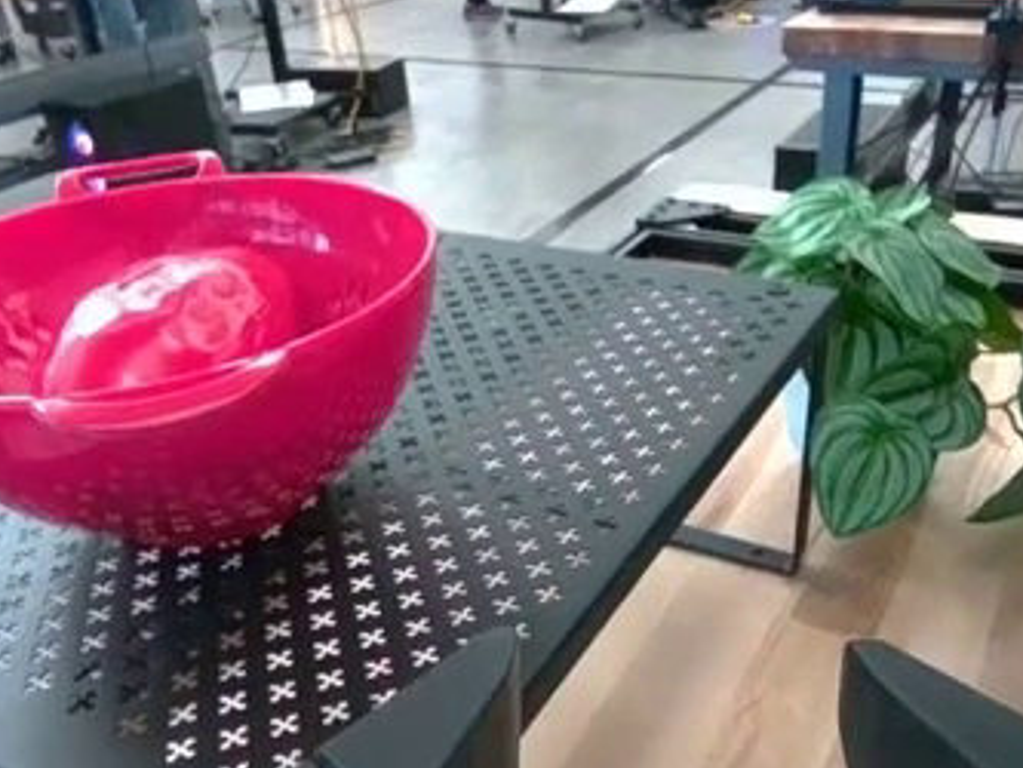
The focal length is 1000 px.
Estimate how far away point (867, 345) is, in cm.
46.0
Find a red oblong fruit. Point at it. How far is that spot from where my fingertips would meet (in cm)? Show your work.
Where the fingertips would meet: pixel (688, 699), depth ≈ 11.0 cm
Red oblong fruit: pixel (161, 314), depth ≈ 24.1 cm
Ahead = object depth − fingertip depth = 24.1 − 11.0 = 13.1 cm
Right of the fingertips ≈ -11.6 cm
Down from the fingertips ≈ -7.0 cm
Total distance = √(ahead² + right² + down²) = √(13.1² + (-11.6)² + (-7.0)²) = 18.8 cm
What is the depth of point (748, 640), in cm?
44.6
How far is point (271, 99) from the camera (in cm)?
473.3
